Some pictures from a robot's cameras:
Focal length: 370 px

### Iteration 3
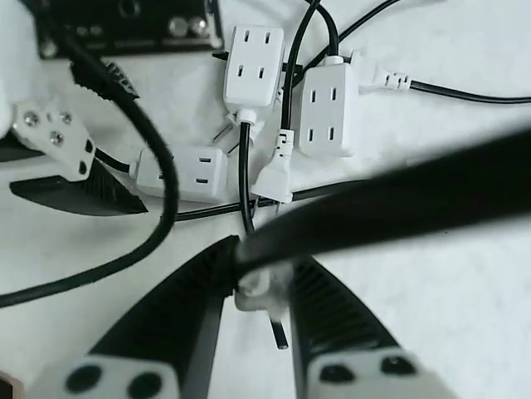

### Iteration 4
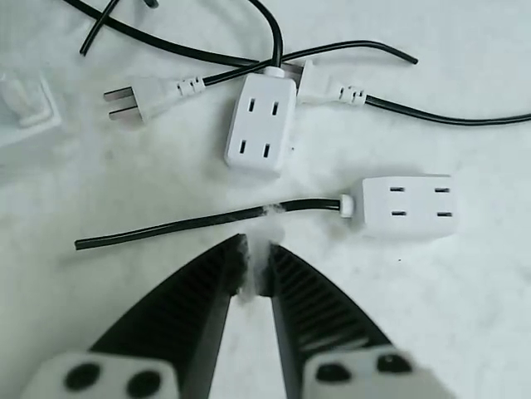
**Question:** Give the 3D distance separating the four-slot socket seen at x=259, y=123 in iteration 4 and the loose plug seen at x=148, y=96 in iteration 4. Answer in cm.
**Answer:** 6.3 centimeters

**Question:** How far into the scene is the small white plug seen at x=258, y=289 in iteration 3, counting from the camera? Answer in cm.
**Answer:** 11.9 centimeters

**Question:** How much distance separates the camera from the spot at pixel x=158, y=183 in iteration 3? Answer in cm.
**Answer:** 21.4 centimeters

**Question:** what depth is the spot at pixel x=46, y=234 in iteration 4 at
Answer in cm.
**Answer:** 18.7 centimeters

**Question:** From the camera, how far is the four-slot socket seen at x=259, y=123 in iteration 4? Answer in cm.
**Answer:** 18.3 centimeters

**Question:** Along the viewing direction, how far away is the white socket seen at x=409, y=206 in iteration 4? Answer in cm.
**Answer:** 17.8 centimeters

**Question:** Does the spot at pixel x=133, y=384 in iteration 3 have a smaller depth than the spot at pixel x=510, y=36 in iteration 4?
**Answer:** yes

